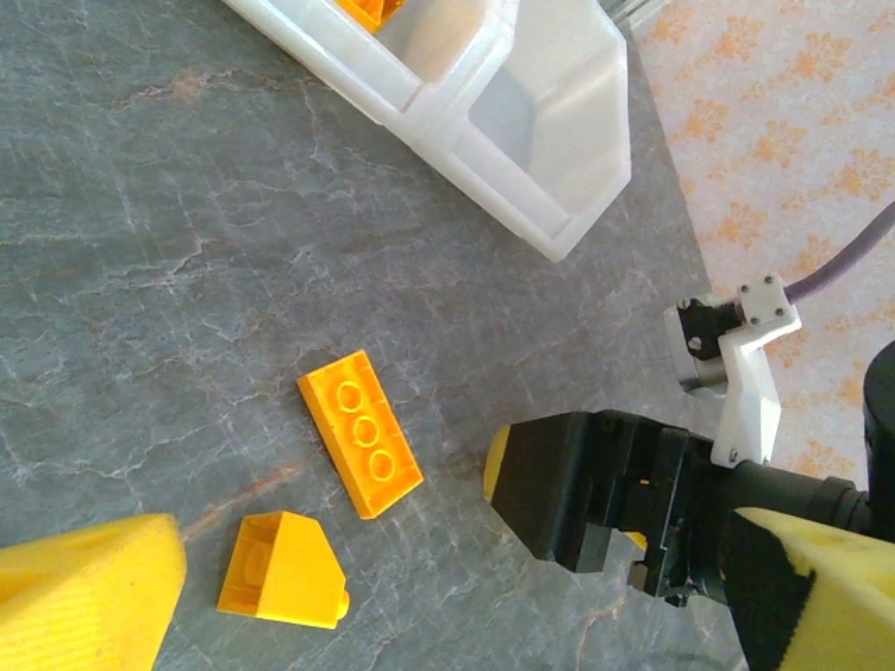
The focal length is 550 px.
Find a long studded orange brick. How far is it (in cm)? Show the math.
Location: (343, 392)
Opposite edges: (330, 365), (393, 502)
Apparent size = sqrt((393 - 330)**2 + (502 - 365)**2) = 151 px
True size ~ 6.3 cm
Depth = focal length * true size / apparent size = 550 * 6.3 / 151 = 22.9 cm
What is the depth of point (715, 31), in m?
0.659
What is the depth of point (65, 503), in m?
0.165
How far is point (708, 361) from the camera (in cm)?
22.8
